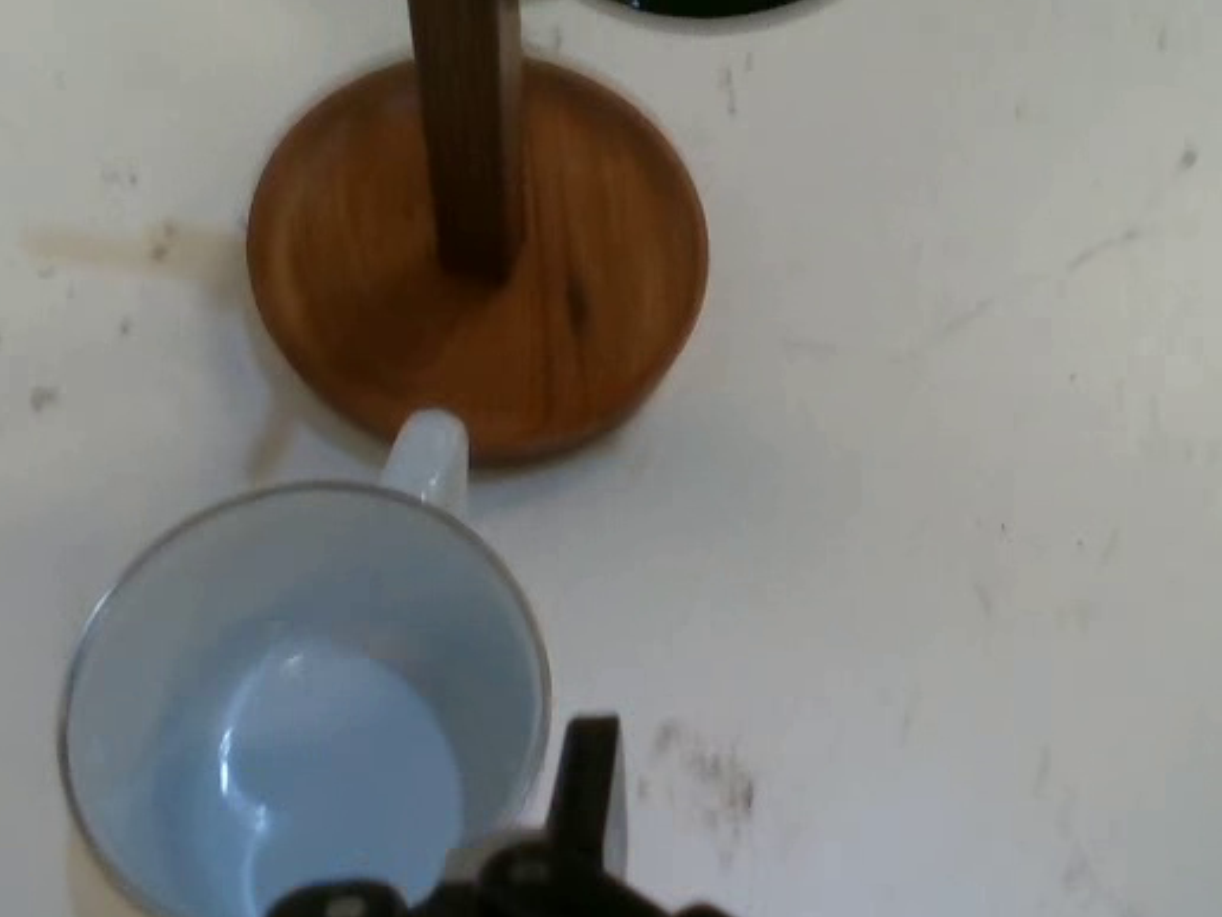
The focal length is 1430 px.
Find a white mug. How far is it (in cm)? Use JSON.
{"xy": [304, 721], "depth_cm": 41.1}
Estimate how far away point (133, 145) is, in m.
0.495
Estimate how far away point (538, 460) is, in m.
0.457
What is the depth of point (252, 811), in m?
0.403
